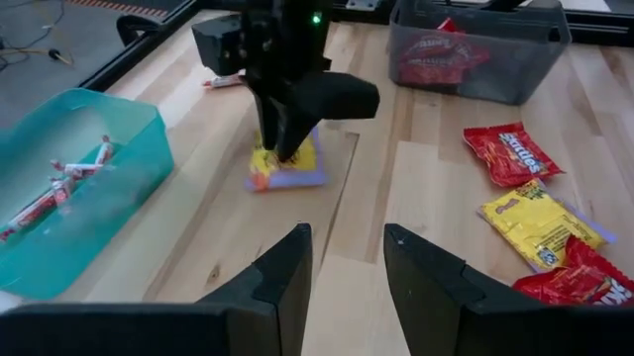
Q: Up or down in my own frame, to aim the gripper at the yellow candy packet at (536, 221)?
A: down
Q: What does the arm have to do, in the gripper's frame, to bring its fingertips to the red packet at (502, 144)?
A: right by 183 mm, down by 24 mm, forward by 236 mm
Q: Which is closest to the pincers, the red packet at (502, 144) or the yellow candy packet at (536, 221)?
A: yellow candy packet
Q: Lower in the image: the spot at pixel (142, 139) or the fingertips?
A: the fingertips
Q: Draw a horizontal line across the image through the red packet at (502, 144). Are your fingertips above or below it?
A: below
